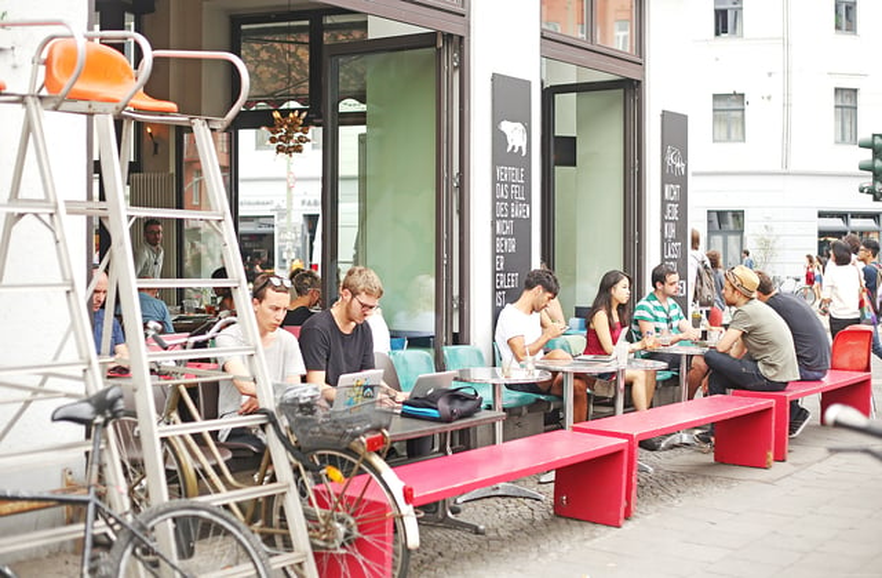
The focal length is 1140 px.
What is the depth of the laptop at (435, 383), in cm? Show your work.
Opposite edges: (412, 387), (456, 375)
Physical span ≈ 25.3 cm
Span in the image = √((456 - 412)² + (387 - 375)²) = 46 px
Depth = focal length × physical span / span in the image = 1140 × 25.3 / 46 = 627.0 cm
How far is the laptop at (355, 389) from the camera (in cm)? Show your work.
Opposite edges: (335, 393), (384, 383)
Physical span ≈ 24.4 cm
Span in the image = √((384 - 335)² + (393 - 383)²) = 50 px
Depth = focal length × physical span / span in the image = 1140 × 24.4 / 50 = 556.3 cm
